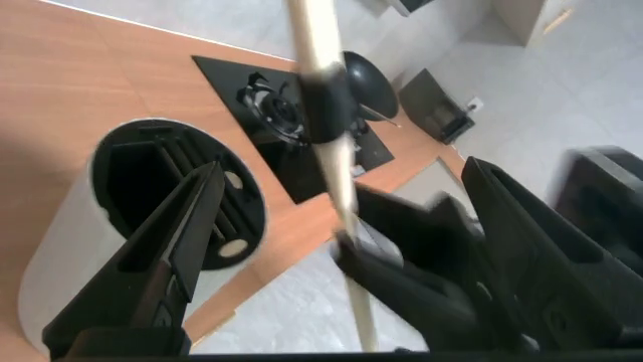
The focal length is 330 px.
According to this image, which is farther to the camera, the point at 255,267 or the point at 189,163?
the point at 255,267

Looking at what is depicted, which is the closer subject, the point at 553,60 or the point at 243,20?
the point at 243,20

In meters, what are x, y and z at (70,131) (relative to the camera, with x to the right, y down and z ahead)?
(-0.338, -0.072, 0.433)

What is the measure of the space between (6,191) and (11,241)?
0.199ft

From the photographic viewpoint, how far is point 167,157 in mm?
257

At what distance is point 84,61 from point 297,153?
434 millimetres

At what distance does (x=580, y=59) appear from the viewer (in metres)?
1.280

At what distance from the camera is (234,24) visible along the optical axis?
0.806 metres

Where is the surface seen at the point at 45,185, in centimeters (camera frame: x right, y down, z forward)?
(-31.6, 0.1, 36.7)

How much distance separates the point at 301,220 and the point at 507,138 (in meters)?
1.210

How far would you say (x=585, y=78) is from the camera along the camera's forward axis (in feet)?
4.159

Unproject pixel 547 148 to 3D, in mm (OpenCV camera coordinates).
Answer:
(971, -154, 1371)

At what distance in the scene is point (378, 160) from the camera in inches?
38.40

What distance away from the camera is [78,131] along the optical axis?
44.1 cm

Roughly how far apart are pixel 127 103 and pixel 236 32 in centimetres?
40.8

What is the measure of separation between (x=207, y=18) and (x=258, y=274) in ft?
1.986

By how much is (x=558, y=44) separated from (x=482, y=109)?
0.369 m

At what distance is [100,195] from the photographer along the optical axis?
20.9cm

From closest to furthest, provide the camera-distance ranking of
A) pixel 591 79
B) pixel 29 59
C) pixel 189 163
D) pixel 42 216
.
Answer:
1. pixel 189 163
2. pixel 42 216
3. pixel 29 59
4. pixel 591 79

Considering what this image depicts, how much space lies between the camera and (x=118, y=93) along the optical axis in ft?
1.746

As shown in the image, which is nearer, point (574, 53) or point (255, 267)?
point (255, 267)

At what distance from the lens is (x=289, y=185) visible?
0.685 metres

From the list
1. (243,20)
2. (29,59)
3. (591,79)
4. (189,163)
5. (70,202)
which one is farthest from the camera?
(591,79)
